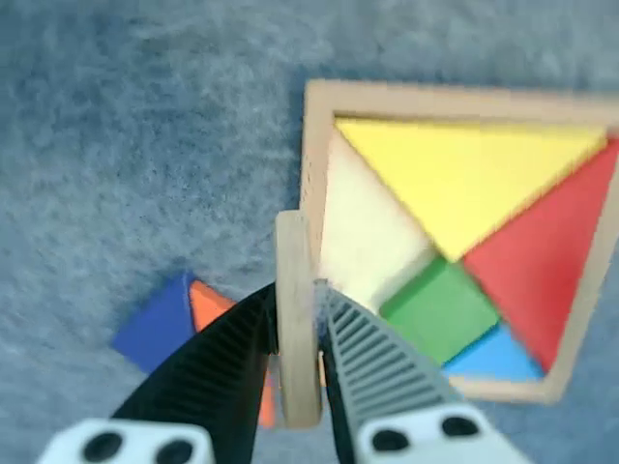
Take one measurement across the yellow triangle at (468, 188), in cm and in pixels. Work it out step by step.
Physical size ~ 4.6 cm
Edges: (467, 251), (471, 122)
Size in pixels = sqrt((471 - 467)**2 + (251 - 122)**2) = 129 px
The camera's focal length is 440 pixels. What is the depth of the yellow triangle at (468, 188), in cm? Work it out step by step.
Depth = focal length * physical size / size in pixels = 440 * 4.6 / 129 = 15.7 cm
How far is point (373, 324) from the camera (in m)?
0.11
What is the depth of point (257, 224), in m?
0.17
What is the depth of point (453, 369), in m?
0.18
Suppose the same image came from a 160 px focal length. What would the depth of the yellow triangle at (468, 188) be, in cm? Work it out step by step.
Depth = focal length * physical size / size in pixels = 160 * 4.6 / 129 = 5.7 cm
